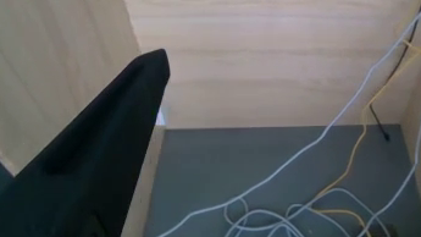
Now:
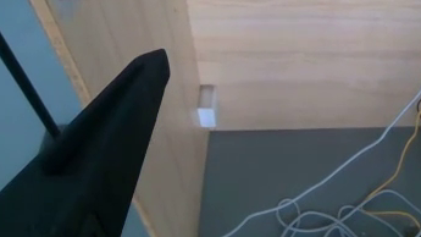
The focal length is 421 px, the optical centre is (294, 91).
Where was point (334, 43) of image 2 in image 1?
[278, 40]
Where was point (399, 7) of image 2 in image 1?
[339, 5]
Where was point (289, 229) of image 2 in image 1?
[236, 227]
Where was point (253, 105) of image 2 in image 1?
[204, 103]
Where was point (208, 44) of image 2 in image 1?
[150, 41]
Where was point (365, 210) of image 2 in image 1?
[313, 209]
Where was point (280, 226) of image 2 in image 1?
[226, 224]
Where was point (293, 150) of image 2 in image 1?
[246, 148]
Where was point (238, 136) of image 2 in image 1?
[193, 133]
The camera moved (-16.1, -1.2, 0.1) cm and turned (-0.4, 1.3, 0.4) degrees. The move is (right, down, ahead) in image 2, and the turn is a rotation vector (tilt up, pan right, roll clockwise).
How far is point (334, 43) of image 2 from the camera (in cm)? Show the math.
In image 1: (278, 40)
Lens distortion: small
With the camera's turn undone = (278, 40) rotated by (0.4, -1.3, -0.4) degrees = (268, 37)
Shift in x = 268 - 334 = -66 px
Pixels from centre = 268 - 294 = -26 px
Depth = (focal length · move right - pixels from centre · move ahead) / shift = (421 · (-16.1) - (-26) · 0.1) / (-66) = (-6778.1 - (-2.6)) / (-66) = -6775.5 / (-66) = 102.7 cm
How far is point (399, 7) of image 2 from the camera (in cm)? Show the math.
In image 1: (339, 5)
Lens distortion: small
With the camera's turn undone = (339, 5) rotated by (0.4, -1.3, -0.4) degrees = (329, 2)
Shift in x = 329 - 399 = -70 px
Pixels from centre = 329 - 294 = 35 px
Depth = (focal length · move right - pixels from centre · move ahead) / shift = (421 · (-16.1) - 35 · 0.1) / (-70) = (-6778.1 - 3.5) / (-70) = -6781.6 / (-70) = 96.9 cm
